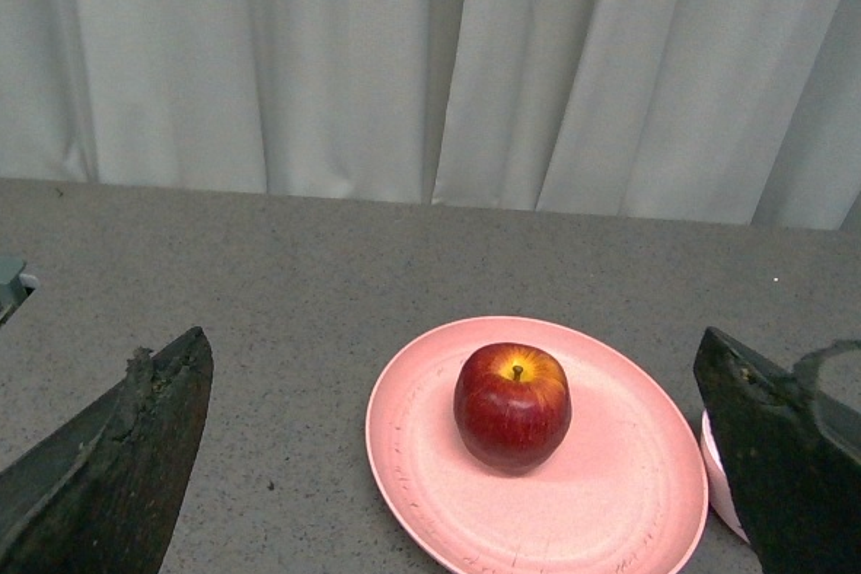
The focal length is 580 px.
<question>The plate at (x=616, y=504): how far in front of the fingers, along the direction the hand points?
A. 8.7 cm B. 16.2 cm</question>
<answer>B. 16.2 cm</answer>
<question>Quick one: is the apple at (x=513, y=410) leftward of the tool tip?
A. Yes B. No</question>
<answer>B. No</answer>
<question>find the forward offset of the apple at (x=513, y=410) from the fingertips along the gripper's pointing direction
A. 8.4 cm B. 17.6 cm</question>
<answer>B. 17.6 cm</answer>
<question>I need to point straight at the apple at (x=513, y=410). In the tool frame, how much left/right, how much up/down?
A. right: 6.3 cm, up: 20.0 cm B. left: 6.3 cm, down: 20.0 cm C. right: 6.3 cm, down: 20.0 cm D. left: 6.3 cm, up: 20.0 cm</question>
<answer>C. right: 6.3 cm, down: 20.0 cm</answer>
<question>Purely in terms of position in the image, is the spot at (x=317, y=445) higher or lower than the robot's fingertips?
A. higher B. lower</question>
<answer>B. lower</answer>
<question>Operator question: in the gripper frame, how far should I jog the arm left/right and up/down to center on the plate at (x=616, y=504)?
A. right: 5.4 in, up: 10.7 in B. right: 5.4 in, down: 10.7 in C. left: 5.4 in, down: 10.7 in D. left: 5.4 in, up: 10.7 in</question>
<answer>B. right: 5.4 in, down: 10.7 in</answer>
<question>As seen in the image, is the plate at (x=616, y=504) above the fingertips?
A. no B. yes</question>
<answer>A. no</answer>
